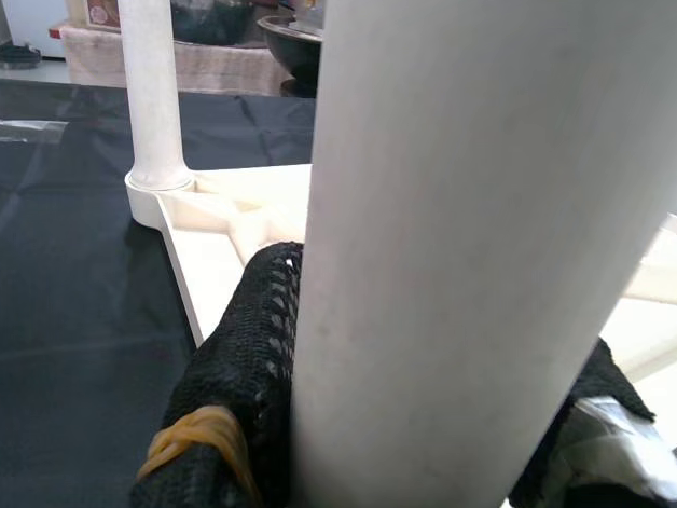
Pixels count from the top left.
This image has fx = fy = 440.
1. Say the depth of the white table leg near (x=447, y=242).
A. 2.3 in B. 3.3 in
A
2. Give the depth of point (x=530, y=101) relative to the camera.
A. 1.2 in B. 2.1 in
B
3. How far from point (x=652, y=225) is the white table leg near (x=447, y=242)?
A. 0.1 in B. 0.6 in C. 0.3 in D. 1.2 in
D
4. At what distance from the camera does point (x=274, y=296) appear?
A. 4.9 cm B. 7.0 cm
B
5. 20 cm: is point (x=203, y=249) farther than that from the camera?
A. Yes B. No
A
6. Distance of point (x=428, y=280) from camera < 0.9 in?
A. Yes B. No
B
